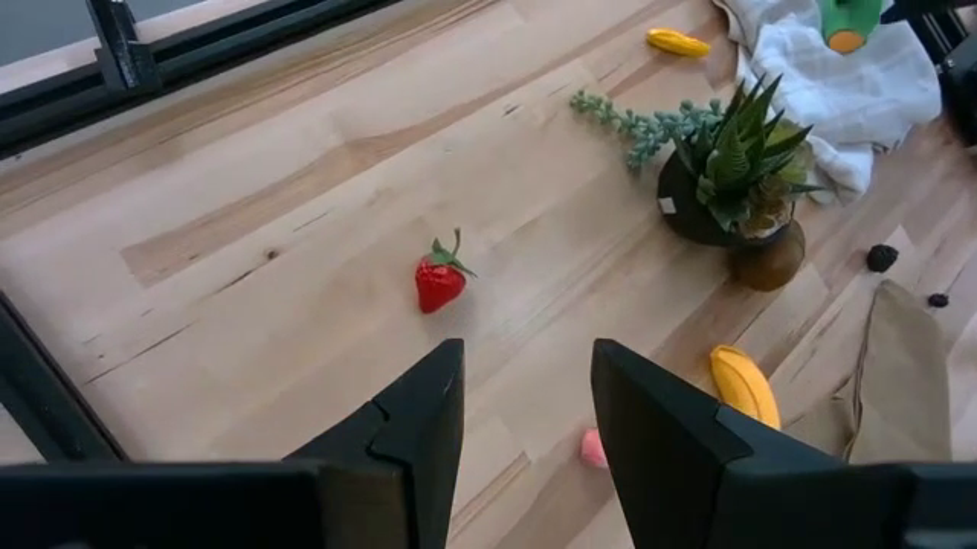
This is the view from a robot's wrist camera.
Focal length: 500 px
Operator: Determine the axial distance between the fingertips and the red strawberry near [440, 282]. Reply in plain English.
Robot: 18.8 cm or so.
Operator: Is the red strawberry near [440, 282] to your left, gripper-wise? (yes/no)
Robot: Yes
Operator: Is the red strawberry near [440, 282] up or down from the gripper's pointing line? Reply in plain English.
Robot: It's down in the gripper's frame.
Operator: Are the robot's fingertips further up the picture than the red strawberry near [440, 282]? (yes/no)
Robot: No.
